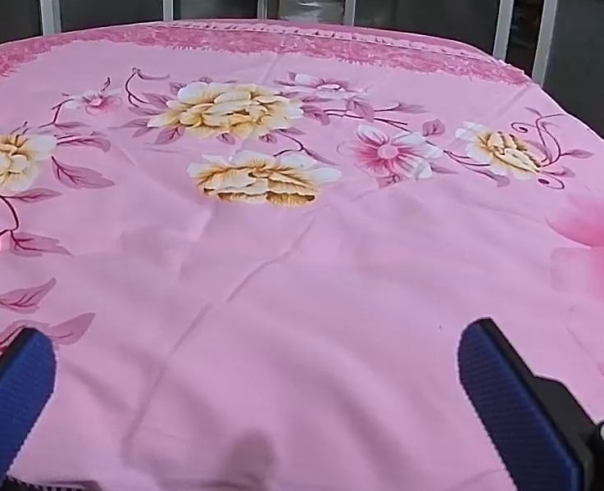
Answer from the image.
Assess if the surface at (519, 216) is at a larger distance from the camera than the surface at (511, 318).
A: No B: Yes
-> B
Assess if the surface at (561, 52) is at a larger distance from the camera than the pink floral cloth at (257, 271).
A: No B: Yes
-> B
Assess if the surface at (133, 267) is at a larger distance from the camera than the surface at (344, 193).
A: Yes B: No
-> B
